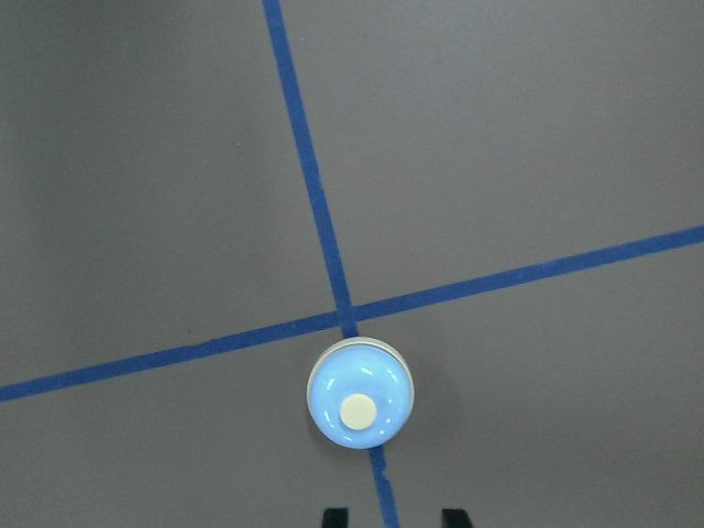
Could you estimate how far the spot at <118, 472> is from the camera? Roughly is fine.
32 cm
How far back from the lens is the spot at <79, 184>? Roughly is fine.
31 cm
Please tell me the depth of the spot at <124, 162> as seen from the camera. Roughly is fine.
31 cm
The spot at <18, 473> is how far from the camera? Roughly is fine.
33 cm
how far between the spot at <124, 162> and the spot at <118, 472>
Roughly is fine.
20 cm
Tell me the distance from the viewpoint to the spot at <531, 67>. Roughly is fine.
30 cm
